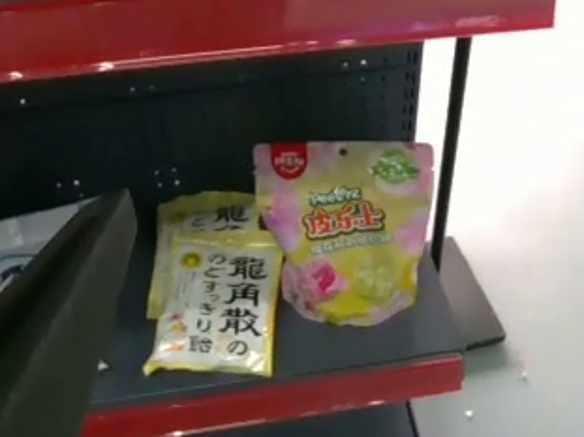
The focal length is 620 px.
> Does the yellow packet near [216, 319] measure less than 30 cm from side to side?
yes
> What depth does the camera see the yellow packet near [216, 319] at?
It's roughly 67.3 cm from the lens.
